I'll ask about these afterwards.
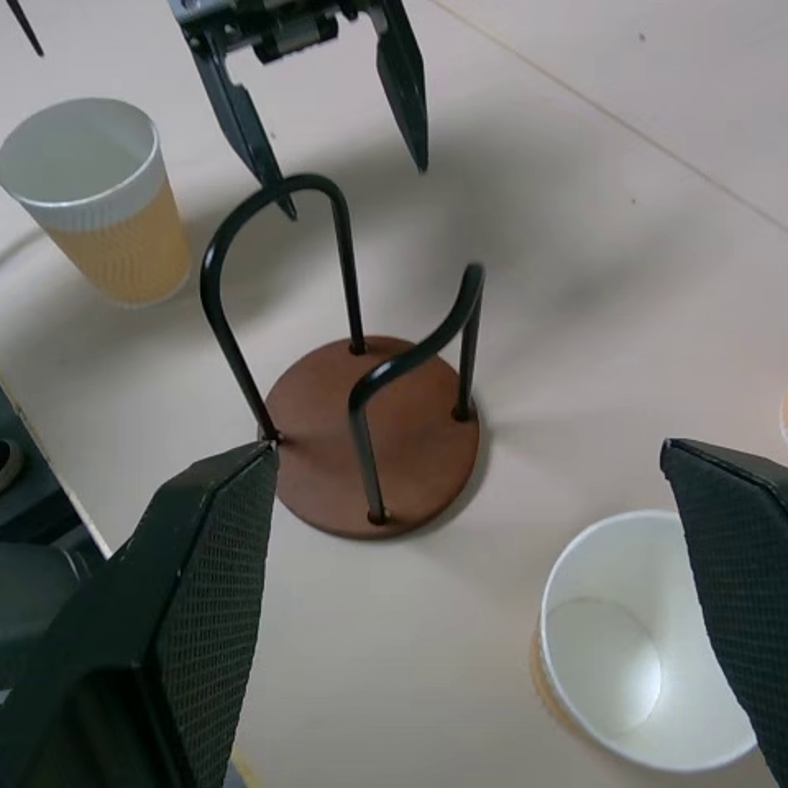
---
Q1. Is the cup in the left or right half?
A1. left

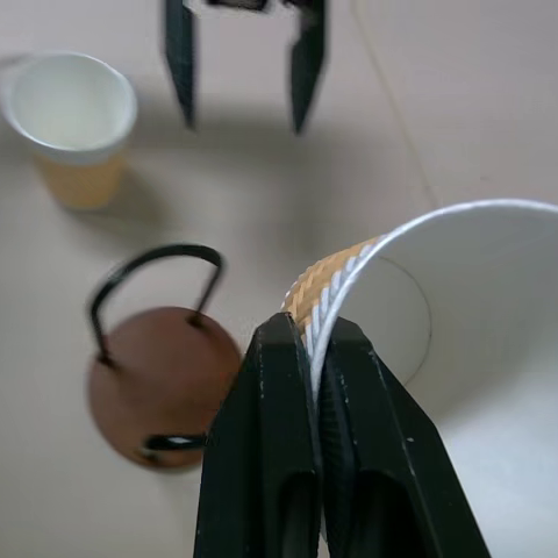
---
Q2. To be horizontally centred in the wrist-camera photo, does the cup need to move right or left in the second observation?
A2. right

